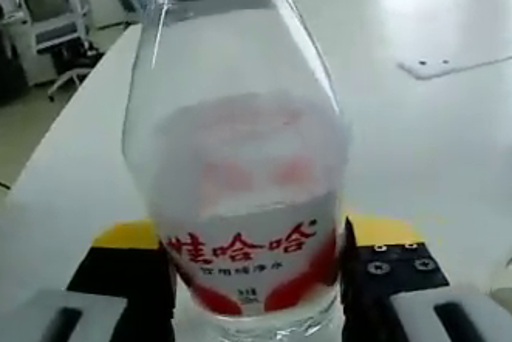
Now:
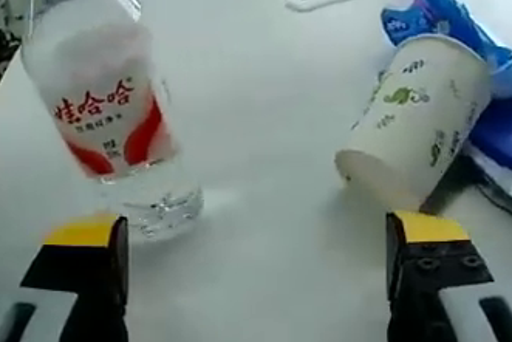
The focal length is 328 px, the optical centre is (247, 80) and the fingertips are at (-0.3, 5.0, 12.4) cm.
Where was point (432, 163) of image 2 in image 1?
out of view
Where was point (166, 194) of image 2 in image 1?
[290, 323]
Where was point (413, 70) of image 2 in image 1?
out of view
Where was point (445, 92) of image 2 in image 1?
out of view
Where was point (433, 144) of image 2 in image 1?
out of view
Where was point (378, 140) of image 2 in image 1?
out of view
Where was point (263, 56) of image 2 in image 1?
[381, 130]
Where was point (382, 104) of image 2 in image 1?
out of view
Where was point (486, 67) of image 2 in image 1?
out of view
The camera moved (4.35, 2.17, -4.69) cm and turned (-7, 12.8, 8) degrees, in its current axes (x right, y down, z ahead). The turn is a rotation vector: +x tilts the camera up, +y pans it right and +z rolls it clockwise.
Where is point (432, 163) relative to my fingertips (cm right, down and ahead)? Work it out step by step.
Match in image 1: out of view, so can't triangulate
Estimated depth ≈ 13.0 cm
Right of the camera ≈ 8.5 cm
Down from the camera ≈ 3.8 cm
Offset = (right, down, depth) − fingertips = (8.5, 3.8, 13.0) − (-0.3, 5.0, 12.4) = (8.8, -1.2, 0.6) cm
If I closed now, would that point be between the fingertips? no
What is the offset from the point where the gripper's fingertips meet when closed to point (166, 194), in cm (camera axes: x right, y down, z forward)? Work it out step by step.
Match in image 1: (290, 323)
Lens distortion: too large to triangulate
Estimated depth ≈ 15.3 cm
Right of the camera ≈ -4.1 cm
Down from the camera ≈ 5.7 cm
Offset = (right, down, depth) − fingertips = (-4.1, 5.7, 15.3) − (-0.3, 5.0, 12.4) = (-3.8, 0.7, 2.9) cm
If I closed now, would that point be between the fingertips? no
